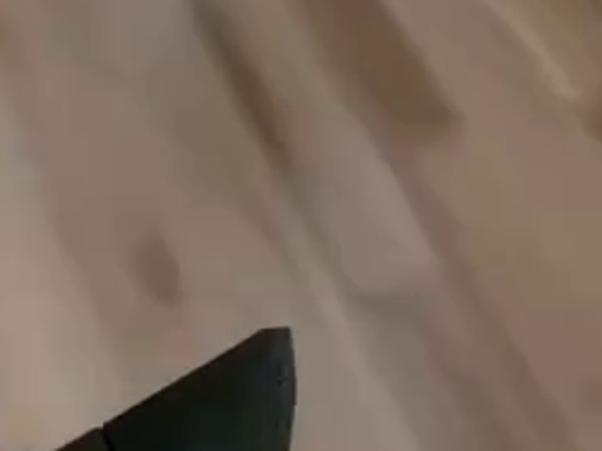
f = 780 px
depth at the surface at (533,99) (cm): 33.9
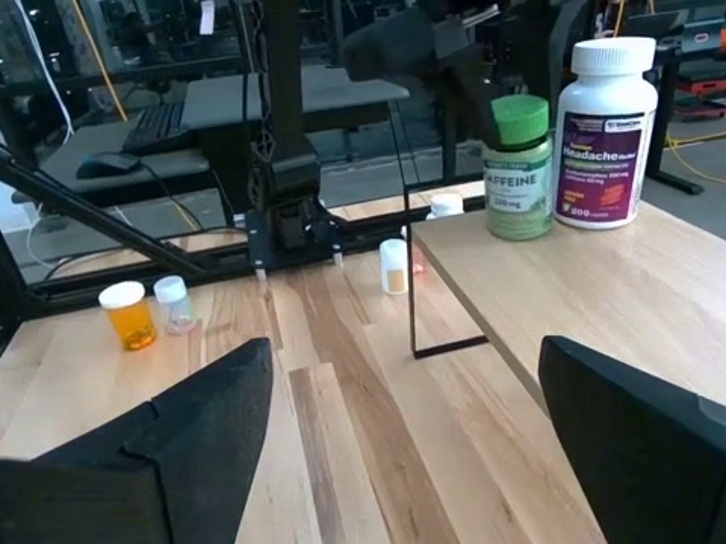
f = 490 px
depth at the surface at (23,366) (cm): 55.0
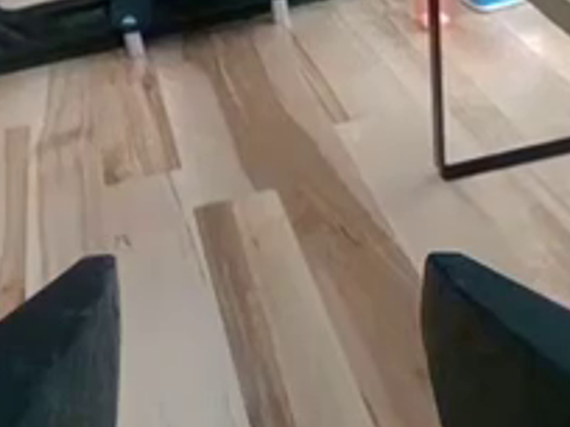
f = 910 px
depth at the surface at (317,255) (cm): 43.5
